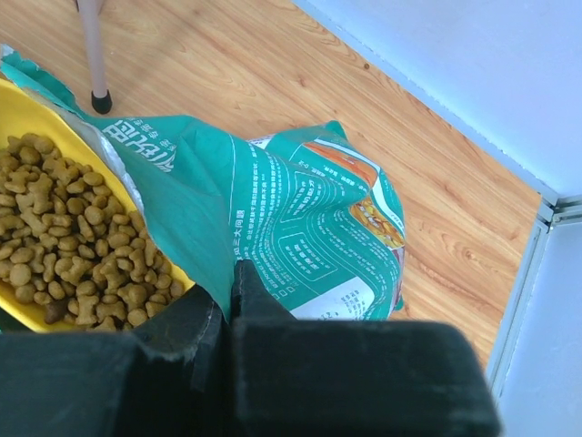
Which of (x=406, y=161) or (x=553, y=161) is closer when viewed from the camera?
(x=406, y=161)

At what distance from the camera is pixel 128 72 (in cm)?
40.9

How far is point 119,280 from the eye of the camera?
137 mm

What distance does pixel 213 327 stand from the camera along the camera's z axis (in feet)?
0.271

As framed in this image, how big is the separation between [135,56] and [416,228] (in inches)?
15.71

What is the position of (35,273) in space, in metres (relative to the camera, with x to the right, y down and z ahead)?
(-0.091, 0.020, 0.129)

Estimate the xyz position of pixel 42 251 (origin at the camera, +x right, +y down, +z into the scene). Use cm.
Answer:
(-8.9, 1.2, 13.1)

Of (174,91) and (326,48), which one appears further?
(326,48)

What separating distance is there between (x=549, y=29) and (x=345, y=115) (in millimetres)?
228

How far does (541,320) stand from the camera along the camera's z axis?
0.612 meters

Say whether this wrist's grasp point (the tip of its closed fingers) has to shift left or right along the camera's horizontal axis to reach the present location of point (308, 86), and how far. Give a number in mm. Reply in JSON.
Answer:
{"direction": "right", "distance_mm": 43}

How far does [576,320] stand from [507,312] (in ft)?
0.279

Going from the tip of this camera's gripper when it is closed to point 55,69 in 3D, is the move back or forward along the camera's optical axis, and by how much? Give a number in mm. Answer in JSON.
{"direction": "forward", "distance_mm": 232}

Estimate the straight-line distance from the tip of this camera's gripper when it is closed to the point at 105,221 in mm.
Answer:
51

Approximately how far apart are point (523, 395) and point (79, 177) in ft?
2.115

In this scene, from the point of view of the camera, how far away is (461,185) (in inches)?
22.29

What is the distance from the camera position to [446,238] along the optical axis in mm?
542

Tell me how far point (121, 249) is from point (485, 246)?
1.774 feet

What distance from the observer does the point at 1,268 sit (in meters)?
0.123

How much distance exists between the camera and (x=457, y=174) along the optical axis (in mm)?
567

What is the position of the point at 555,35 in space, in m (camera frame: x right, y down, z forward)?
(0.283, -0.197, 0.448)

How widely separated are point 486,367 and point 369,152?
12.63 inches

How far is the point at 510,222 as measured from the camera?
23.28 inches

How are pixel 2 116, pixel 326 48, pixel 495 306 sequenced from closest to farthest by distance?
pixel 2 116
pixel 326 48
pixel 495 306

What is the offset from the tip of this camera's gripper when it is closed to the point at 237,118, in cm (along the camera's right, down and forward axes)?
(-4.1, -13.3, 30.3)

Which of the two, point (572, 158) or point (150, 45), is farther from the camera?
point (572, 158)

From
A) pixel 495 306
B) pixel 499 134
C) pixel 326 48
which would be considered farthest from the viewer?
pixel 499 134
